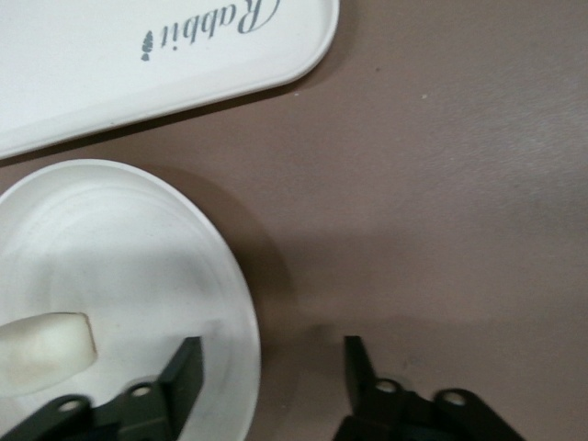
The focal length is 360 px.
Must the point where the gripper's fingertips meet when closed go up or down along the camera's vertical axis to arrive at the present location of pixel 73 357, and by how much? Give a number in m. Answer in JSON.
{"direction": "down", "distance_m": 0.023}

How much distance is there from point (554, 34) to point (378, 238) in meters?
0.119

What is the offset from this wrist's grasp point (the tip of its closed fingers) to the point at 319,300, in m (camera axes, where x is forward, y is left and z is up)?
(0.024, -0.023, 0.018)

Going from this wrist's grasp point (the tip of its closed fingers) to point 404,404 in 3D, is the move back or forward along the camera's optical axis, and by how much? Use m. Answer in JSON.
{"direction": "back", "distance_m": 0.058}

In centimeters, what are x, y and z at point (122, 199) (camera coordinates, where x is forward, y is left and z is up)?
(20.7, 10.1, 1.3)

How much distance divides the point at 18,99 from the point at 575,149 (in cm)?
31.7

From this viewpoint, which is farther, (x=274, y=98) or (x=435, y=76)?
(x=274, y=98)

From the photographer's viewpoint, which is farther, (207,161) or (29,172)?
(29,172)

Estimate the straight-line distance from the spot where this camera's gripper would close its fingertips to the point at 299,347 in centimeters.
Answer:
3.2

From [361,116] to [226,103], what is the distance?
0.075 meters

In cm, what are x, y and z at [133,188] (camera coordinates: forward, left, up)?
(19.9, 9.2, 1.9)

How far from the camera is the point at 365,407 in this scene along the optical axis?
101mm

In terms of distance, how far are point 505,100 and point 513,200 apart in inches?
1.82

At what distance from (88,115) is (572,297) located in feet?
0.909

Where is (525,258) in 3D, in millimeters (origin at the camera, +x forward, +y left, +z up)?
(163, -106, -17)

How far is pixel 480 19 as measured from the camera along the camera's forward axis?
0.163 metres

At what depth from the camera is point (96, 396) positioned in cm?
22.5

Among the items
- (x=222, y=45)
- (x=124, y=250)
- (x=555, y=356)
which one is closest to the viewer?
(x=555, y=356)

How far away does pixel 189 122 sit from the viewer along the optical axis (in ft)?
0.664

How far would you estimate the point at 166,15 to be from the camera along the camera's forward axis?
7.88 inches

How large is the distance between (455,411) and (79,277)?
0.222 metres

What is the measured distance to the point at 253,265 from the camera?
19.7 cm

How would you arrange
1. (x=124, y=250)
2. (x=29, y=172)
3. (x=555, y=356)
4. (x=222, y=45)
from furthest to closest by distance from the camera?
1. (x=29, y=172)
2. (x=124, y=250)
3. (x=222, y=45)
4. (x=555, y=356)

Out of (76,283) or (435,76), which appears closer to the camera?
(435,76)

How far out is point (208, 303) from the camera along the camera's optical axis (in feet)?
0.659

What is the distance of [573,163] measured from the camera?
6.16 inches

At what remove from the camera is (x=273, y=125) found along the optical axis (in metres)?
0.190
